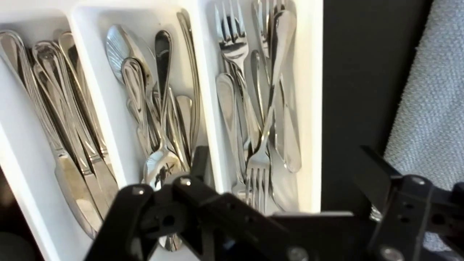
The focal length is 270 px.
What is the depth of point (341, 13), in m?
0.248
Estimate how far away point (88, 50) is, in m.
0.211
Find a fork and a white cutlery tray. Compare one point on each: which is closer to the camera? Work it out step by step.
Fork: pixel (234, 47), depth ≈ 24.1 cm
White cutlery tray: pixel (33, 17), depth ≈ 21.5 cm
Compare the depths: 21.5 < 24.1
Closer to the camera: white cutlery tray
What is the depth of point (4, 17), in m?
0.203
